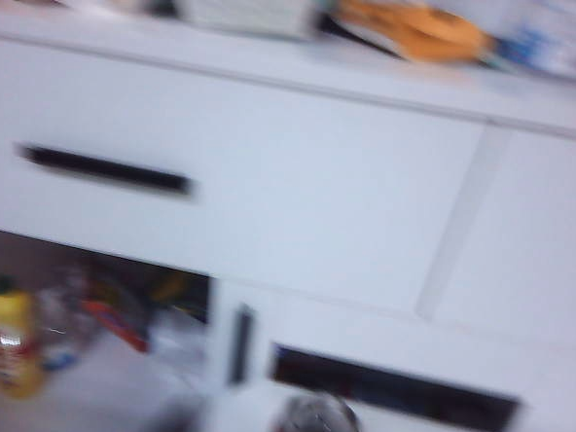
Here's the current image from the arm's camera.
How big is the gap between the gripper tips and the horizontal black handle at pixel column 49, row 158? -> 0.359 m
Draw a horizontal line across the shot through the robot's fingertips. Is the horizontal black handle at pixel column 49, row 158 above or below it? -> above
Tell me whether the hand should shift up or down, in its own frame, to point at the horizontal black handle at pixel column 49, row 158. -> down
